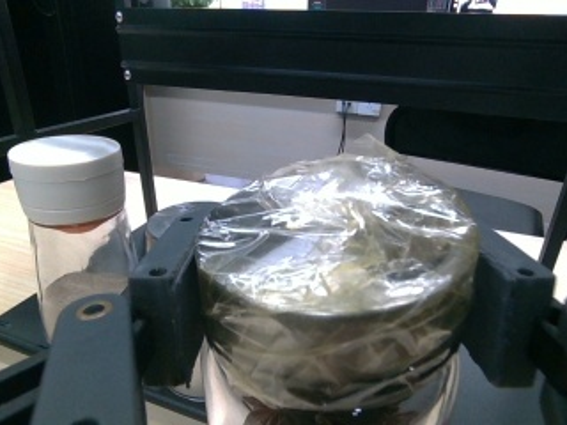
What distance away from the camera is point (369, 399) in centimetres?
6.9

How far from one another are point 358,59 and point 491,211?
0.985 m

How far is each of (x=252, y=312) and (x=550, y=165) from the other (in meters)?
0.989

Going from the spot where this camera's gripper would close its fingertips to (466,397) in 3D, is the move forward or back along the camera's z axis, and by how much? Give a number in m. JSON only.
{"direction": "forward", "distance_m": 0.136}

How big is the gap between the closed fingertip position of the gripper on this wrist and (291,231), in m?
0.033

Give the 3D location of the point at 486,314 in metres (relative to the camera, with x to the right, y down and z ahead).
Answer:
(0.042, 0.021, 0.078)

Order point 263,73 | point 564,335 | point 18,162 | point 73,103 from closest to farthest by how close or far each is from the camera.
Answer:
point 564,335, point 18,162, point 263,73, point 73,103

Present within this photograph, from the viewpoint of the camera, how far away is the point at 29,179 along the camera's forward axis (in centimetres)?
20.1

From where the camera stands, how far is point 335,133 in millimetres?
1646

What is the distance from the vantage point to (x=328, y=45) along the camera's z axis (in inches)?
12.14

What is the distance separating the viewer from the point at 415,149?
97.8cm

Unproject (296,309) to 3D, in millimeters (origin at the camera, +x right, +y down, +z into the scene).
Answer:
(2, 16, 64)

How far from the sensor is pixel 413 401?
0.074m

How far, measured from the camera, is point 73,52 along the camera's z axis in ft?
4.928

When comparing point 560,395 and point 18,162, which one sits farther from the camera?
point 18,162

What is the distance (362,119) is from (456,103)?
52.69 inches

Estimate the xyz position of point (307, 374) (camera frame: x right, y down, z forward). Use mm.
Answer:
(4, 29, 68)

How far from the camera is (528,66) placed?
0.267 meters

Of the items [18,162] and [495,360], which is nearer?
[495,360]

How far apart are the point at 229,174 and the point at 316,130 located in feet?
1.625

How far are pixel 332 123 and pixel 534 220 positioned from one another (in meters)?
0.854

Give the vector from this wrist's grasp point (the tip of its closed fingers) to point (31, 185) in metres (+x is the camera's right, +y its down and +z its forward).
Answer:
(-0.143, -0.023, 0.090)

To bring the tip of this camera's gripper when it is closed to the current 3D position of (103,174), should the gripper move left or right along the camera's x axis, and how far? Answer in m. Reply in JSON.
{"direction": "left", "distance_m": 0.108}

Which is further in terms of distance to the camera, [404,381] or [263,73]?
[263,73]

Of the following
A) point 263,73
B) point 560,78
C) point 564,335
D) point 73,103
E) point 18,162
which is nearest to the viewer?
point 564,335

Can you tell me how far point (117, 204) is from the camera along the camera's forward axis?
22.5cm

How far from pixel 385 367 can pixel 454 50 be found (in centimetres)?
27.9
